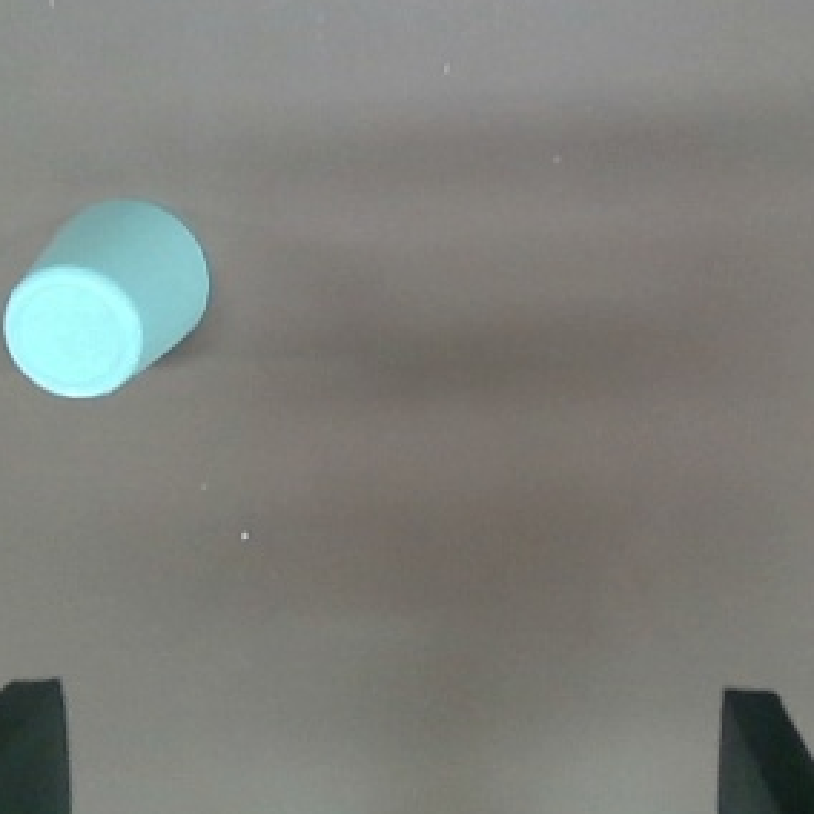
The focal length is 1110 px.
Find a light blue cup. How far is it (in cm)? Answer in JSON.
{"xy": [116, 290], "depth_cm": 44.1}
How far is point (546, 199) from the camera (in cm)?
51.6
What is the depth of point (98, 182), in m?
0.510
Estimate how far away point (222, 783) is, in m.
0.615
